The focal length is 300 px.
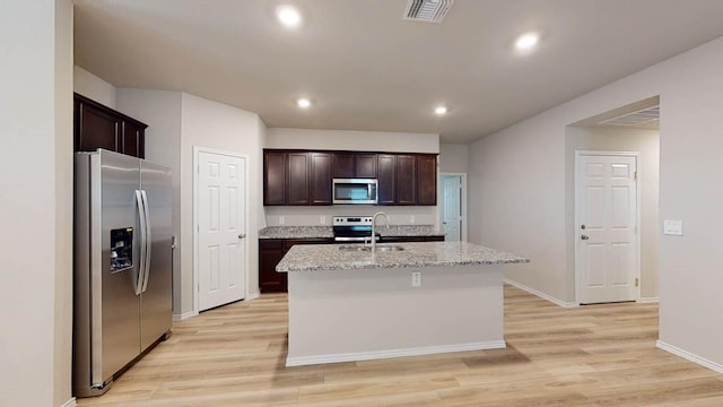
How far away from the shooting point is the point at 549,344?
9.40 feet

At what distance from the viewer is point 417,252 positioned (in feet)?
9.53

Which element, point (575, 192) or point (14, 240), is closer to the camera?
point (14, 240)

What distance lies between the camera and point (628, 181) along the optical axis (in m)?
4.09

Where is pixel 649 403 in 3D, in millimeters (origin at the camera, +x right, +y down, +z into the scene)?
(1972, 1368, 2035)

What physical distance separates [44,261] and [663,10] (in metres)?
4.35

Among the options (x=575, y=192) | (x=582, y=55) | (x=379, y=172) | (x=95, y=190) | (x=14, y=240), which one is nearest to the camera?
(x=14, y=240)

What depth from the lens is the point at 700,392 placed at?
2.13m

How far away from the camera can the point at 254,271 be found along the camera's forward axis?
4387 mm

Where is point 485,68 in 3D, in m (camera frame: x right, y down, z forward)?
(1.20, -1.31, 2.87)

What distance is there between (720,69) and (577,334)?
2617mm

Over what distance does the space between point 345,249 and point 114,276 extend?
1.90 metres

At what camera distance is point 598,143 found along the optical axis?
4.00m

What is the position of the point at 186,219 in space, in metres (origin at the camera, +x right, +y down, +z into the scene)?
(-2.11, 0.20, 3.59)

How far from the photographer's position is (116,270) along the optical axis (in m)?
2.28

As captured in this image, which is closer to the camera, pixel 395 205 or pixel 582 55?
pixel 582 55

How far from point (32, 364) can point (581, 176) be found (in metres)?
5.54

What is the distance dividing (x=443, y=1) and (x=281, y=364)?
2.97 metres

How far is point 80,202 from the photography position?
6.89 ft

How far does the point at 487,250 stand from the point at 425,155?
2.74 m

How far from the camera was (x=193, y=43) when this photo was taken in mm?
2455

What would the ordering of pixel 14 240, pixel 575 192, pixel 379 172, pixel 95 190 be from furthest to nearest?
pixel 379 172 → pixel 575 192 → pixel 95 190 → pixel 14 240
